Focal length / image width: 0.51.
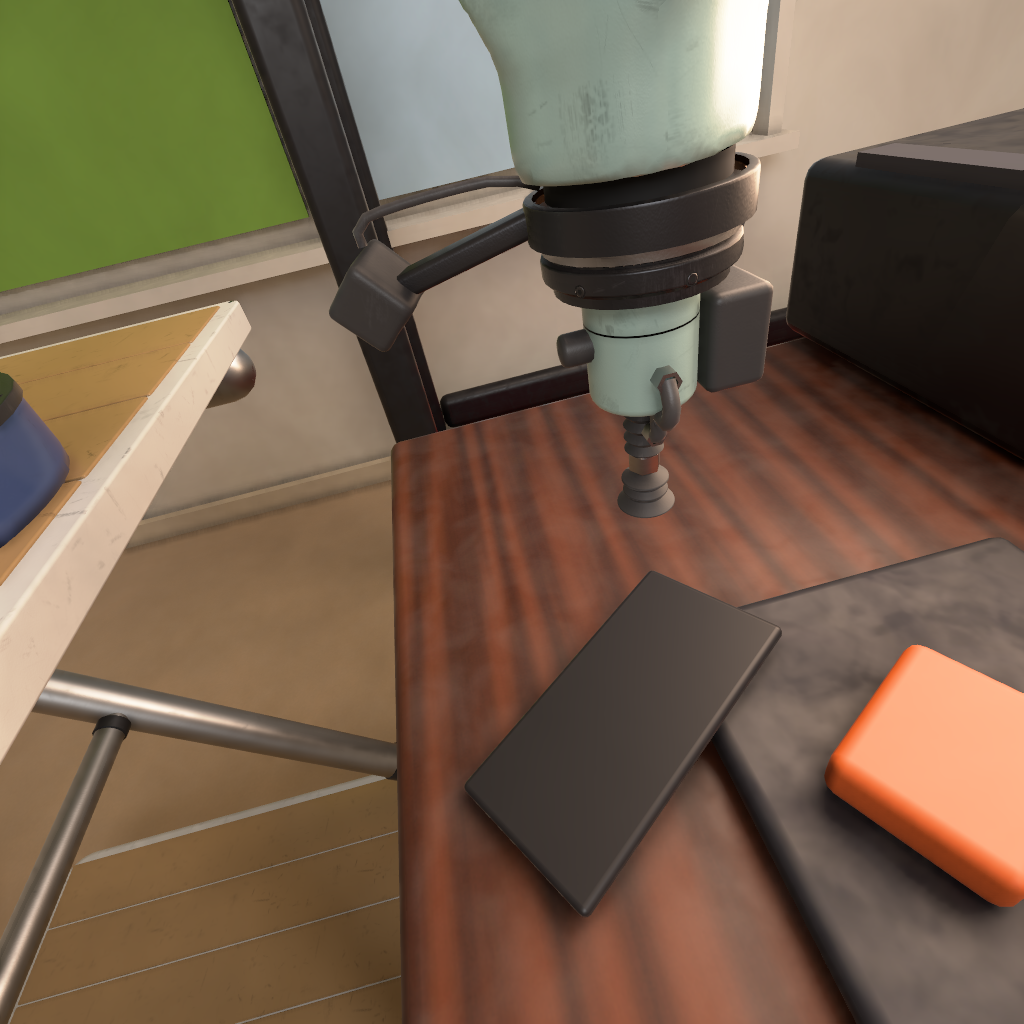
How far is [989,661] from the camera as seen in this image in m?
0.318

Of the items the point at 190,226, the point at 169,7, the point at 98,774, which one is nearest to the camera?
the point at 98,774

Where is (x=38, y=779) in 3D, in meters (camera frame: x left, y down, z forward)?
(1.118, 0.632, 1.280)

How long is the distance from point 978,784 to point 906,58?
7.038ft

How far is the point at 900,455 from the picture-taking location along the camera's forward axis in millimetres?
502

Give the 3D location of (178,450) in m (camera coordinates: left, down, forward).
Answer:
(0.188, -0.035, 0.306)

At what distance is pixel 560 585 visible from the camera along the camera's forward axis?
0.454m

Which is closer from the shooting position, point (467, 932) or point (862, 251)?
point (467, 932)

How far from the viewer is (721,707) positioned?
0.315 m

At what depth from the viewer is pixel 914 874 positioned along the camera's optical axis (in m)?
0.249

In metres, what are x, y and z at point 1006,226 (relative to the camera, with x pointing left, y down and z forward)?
(-0.384, -0.221, 0.420)

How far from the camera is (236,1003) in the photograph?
30.14 inches

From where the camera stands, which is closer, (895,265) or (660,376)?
(660,376)

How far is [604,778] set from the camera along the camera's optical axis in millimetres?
306

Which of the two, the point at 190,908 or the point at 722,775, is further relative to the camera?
the point at 190,908

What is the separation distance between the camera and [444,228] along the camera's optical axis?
4.768 feet

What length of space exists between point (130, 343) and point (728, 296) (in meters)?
0.432

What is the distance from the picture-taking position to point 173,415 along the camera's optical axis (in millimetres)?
310

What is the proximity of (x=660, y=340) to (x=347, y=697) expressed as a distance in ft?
4.289

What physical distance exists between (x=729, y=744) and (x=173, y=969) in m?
0.977

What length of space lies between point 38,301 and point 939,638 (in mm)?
2091

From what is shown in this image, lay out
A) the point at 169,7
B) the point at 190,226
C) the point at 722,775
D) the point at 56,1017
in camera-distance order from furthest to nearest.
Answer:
1. the point at 190,226
2. the point at 169,7
3. the point at 56,1017
4. the point at 722,775

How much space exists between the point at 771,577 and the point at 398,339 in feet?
2.989
